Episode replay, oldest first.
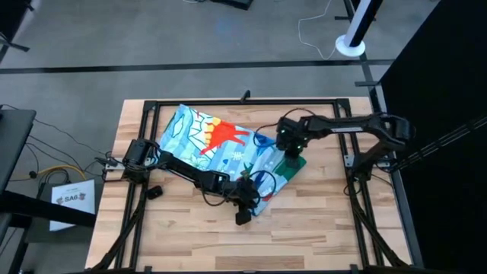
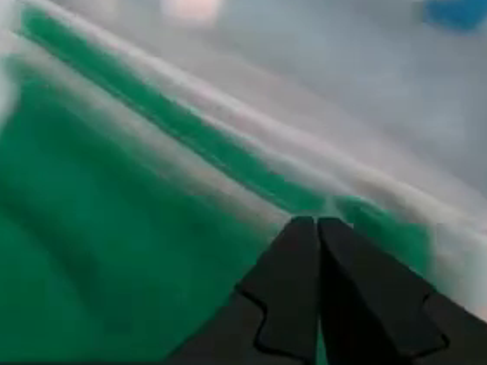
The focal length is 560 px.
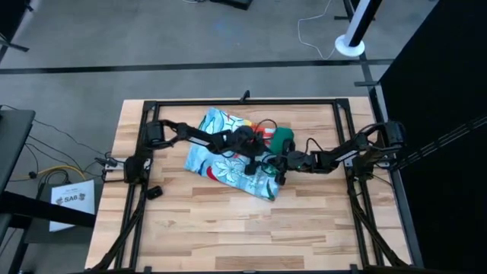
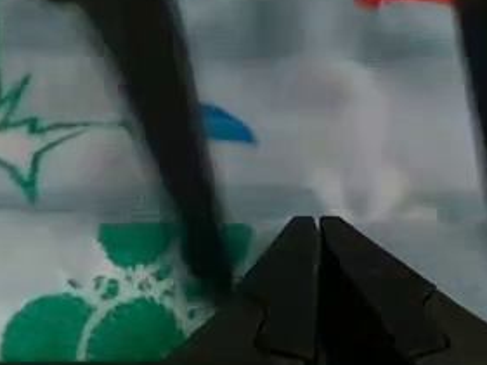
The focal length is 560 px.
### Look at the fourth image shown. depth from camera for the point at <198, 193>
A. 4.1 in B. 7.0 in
A

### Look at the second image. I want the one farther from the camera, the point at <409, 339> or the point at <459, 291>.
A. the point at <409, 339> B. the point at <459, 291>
B

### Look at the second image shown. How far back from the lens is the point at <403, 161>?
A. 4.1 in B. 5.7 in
B

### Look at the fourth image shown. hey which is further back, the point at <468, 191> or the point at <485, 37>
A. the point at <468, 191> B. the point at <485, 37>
A

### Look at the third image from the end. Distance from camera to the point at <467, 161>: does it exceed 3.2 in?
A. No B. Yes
B

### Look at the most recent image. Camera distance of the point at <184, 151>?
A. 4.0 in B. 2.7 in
A

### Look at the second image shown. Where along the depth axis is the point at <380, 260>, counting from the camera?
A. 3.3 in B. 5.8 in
A

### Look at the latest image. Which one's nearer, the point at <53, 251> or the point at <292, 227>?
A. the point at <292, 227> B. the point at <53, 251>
A

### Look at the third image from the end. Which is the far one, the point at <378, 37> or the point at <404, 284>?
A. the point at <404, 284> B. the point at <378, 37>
B

